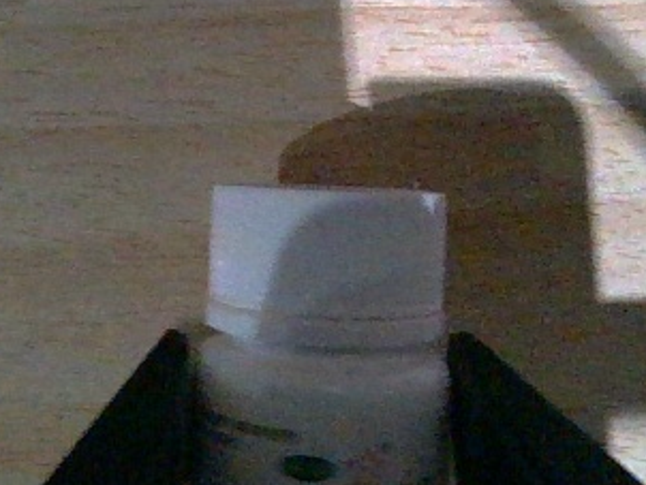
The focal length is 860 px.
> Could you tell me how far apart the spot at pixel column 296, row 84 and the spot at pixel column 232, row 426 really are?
around 4.5 cm
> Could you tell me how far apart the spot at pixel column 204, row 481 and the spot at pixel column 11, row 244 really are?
around 4.3 cm
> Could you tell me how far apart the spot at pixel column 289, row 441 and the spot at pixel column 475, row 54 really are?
around 5.5 cm
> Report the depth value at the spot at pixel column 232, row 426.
around 8.9 cm
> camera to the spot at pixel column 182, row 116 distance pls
around 11.0 cm
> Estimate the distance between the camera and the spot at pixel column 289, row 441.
around 8.7 cm
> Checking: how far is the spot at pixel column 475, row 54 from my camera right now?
around 11.0 cm
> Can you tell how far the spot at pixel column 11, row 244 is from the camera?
around 11.1 cm
